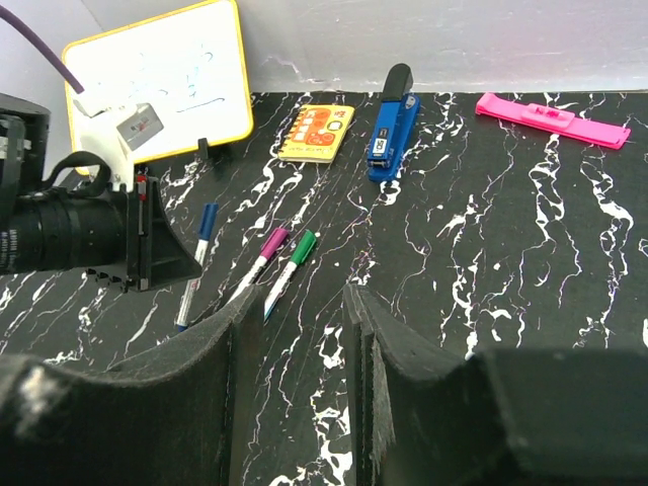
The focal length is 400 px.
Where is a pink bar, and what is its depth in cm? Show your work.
Pixel: (561, 122)
Edge pixels: (478, 101), (625, 139)
Size in the image = sqrt((625 - 478)^2 + (139 - 101)^2) = 152 px
Physical size ≈ 15.7 cm
Distance = focal length * physical size / size in the image = 400 * 15.7 / 152 = 41.3 cm
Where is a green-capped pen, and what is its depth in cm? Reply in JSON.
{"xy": [307, 242], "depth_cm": 43.2}
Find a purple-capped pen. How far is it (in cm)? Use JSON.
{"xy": [279, 233], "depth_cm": 45.0}
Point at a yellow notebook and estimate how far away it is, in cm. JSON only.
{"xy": [316, 136], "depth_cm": 53.1}
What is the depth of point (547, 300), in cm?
33.6
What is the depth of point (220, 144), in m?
0.559
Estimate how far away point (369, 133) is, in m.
0.522
